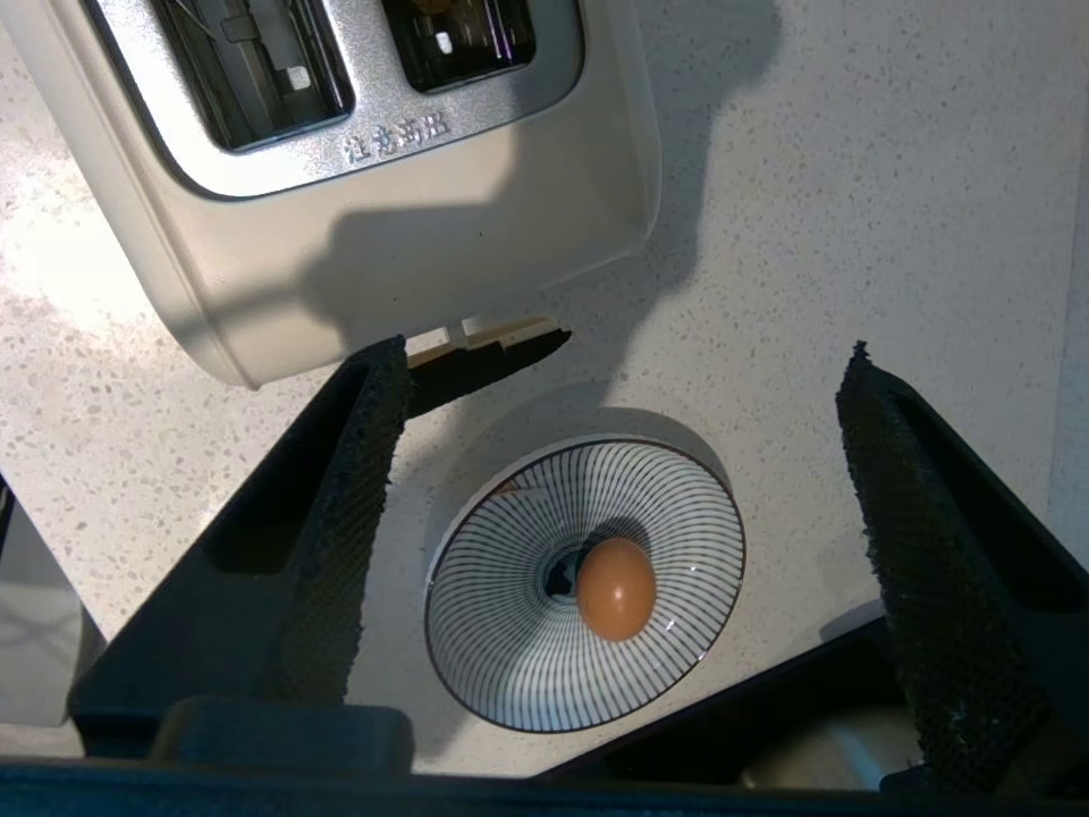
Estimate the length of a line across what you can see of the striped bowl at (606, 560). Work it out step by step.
Physical span ~ 17.8 cm
Edge pixels: (454, 694), (709, 471)
Apparent span = sqrt((709 - 454)**2 + (694 - 471)**2) = 339 px
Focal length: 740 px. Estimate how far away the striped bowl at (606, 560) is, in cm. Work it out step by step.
Distance from the camera = focal length * physical span / apparent span = 740 * 17.8 / 339 = 38.9 cm
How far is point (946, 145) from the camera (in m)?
0.40
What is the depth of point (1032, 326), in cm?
47.3
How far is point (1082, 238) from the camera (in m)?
0.45
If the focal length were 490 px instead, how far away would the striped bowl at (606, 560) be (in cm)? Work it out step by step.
Distance from the camera = focal length * physical span / apparent span = 490 * 17.8 / 339 = 25.7 cm
